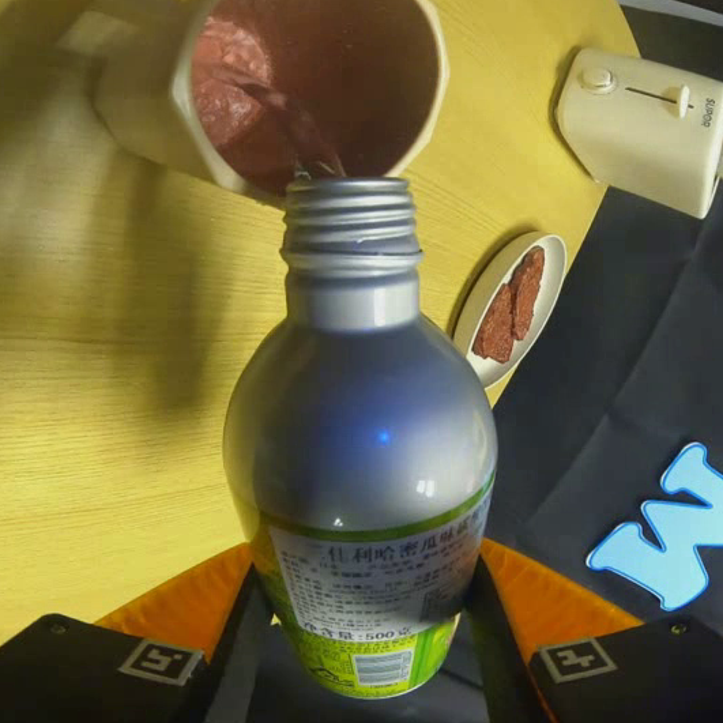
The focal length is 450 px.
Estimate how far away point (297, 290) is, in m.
0.085
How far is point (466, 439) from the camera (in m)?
0.086
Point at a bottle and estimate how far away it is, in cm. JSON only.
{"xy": [360, 426], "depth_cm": 7.8}
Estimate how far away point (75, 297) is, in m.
0.191
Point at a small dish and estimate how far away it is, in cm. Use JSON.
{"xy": [500, 270], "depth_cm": 40.4}
